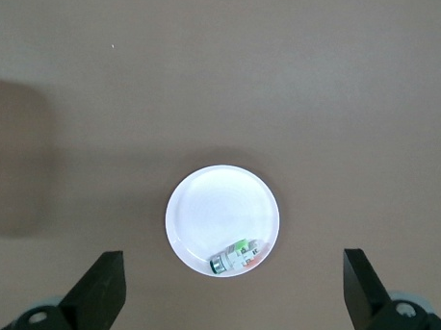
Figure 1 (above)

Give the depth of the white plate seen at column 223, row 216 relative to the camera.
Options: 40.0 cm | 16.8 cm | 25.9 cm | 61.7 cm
61.7 cm
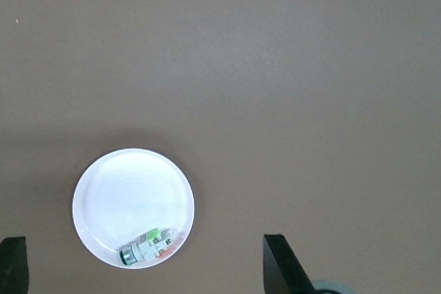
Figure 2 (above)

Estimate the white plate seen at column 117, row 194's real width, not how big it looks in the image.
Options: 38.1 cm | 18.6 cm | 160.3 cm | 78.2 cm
18.6 cm
